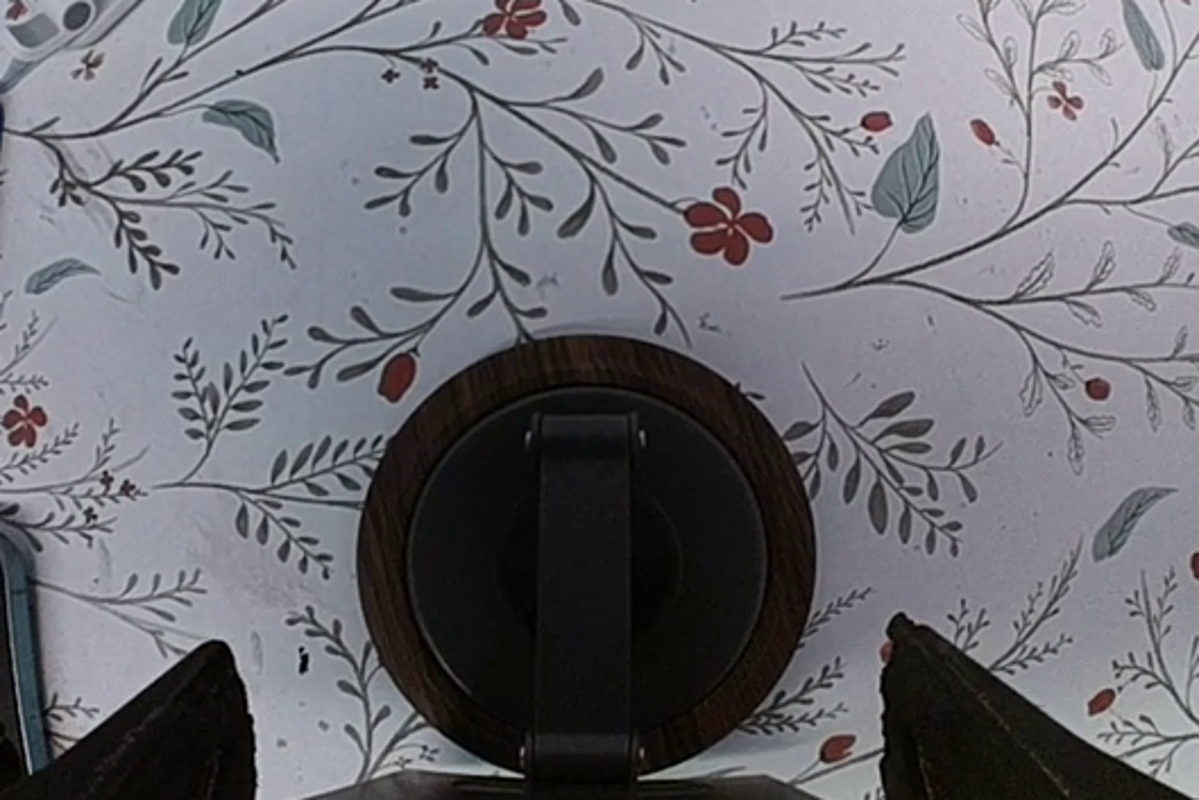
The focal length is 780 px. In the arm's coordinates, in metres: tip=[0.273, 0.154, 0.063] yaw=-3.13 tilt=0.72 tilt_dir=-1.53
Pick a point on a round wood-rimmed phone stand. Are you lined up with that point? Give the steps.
Round wood-rimmed phone stand: pixel (590, 556)
Where the gripper would land if lowered vertically: (570, 654)
Gap right in the image ≈ 0.003 m
Gap up in the image ≈ 0.017 m
Image right, in the arm's axes = (cos(yaw), sin(yaw)) = (cos(-3.13), sin(-3.13)) = (-1.000, -0.012)
Image up, in the arm's axes = (-sin(yaw), cos(yaw)) = (0.012, -1.000)
Move = gap right · image right + gap up · image up = 0.003 · (-1.000, -0.012) + 0.017 · (0.012, -1.000) = (-0.003, -0.017) m
Target = tip + move = (0.273, 0.154) + (-0.003, -0.017) = (0.270, 0.137) m
Length of the move = √((-0.003)² + (-0.017)²) = 0.017 m
Lined up (within 0.02 m)? 0.017 < 0.02, so yes
